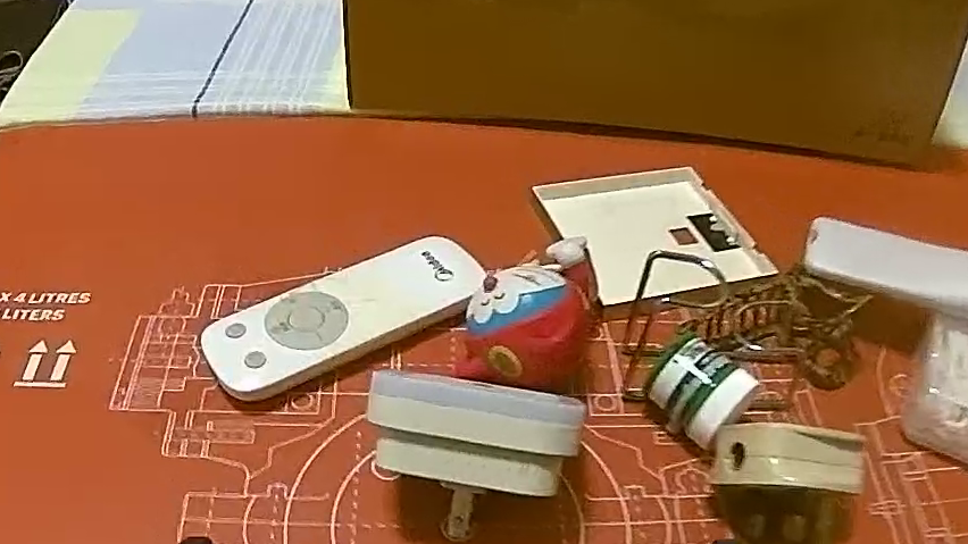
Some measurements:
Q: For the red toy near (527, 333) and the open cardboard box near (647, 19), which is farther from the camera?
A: The open cardboard box
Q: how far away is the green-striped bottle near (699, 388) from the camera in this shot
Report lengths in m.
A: Roughly 0.288 metres
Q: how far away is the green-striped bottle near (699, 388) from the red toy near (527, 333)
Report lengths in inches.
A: Roughly 2.5 inches
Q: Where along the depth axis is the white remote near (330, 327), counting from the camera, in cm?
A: Roughly 31.7 centimetres
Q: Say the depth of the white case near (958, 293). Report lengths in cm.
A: Roughly 31.0 centimetres
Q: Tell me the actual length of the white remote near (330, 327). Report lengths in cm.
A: Roughly 11.6 centimetres
